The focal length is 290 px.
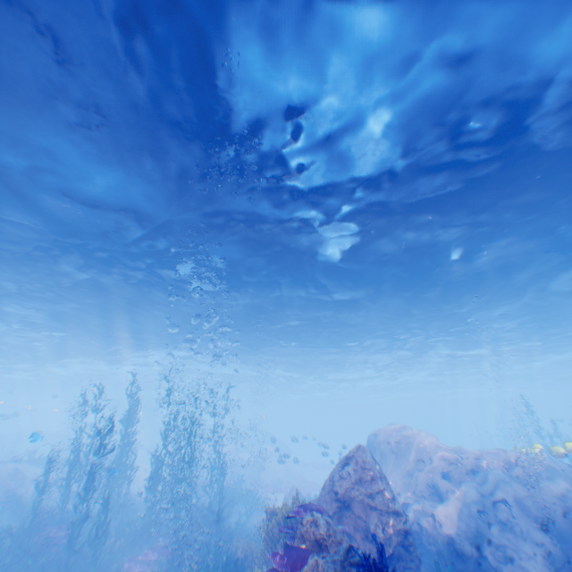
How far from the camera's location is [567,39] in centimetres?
626

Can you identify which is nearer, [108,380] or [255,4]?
[255,4]

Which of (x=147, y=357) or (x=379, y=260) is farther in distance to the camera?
(x=147, y=357)

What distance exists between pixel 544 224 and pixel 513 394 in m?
75.7

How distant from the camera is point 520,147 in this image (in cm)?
861

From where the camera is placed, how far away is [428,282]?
53.8 ft

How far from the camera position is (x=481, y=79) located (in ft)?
22.8

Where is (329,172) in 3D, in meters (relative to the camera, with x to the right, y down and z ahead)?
(1.42, -3.73, 9.37)

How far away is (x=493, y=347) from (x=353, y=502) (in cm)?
2786

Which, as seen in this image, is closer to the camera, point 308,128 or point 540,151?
point 308,128

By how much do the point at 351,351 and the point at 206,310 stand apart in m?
17.1

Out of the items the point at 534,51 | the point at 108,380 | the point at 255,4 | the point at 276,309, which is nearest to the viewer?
the point at 255,4

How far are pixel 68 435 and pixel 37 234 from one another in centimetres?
4170

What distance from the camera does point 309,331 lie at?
23953 millimetres

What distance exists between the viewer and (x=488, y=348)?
29453mm

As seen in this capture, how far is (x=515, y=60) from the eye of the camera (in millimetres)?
6594

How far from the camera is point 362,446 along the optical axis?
10.0 metres

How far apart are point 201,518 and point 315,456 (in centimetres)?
6177

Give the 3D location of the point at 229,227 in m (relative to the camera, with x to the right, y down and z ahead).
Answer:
(-2.35, -2.42, 11.83)

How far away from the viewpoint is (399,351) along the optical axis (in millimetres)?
30391

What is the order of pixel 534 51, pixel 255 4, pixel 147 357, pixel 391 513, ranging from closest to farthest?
pixel 255 4, pixel 534 51, pixel 391 513, pixel 147 357

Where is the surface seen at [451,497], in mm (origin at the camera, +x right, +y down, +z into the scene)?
(6739, 8592, 11625)

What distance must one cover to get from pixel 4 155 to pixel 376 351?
30.3 metres
